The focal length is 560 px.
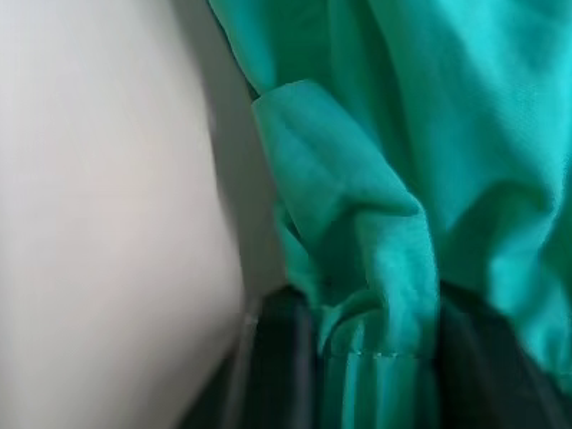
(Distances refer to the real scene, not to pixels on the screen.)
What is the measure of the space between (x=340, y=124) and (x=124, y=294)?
4.3cm

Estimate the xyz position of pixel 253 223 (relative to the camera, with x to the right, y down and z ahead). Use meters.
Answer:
(-0.005, 0.002, 0.097)

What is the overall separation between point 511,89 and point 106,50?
69mm

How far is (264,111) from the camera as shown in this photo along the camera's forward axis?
9.7 cm

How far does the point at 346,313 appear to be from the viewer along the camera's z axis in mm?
81

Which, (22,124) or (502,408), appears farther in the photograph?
(22,124)

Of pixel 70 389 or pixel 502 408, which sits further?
pixel 70 389

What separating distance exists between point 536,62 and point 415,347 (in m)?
0.047

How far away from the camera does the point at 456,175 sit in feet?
0.289

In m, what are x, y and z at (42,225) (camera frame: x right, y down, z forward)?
(-0.038, 0.002, 0.091)

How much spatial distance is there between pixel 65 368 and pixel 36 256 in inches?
0.70

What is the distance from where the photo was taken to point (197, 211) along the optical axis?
0.097 metres

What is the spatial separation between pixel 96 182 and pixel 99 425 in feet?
0.125

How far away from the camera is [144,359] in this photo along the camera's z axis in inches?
3.41

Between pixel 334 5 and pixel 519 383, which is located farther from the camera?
pixel 334 5

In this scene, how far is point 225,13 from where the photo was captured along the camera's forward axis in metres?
0.105

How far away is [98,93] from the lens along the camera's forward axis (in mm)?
101

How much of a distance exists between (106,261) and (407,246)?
4.7 cm

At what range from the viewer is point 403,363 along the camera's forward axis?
7.4 centimetres

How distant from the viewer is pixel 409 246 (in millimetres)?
80

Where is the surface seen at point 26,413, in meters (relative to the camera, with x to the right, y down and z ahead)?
(-0.036, 0.028, 0.081)
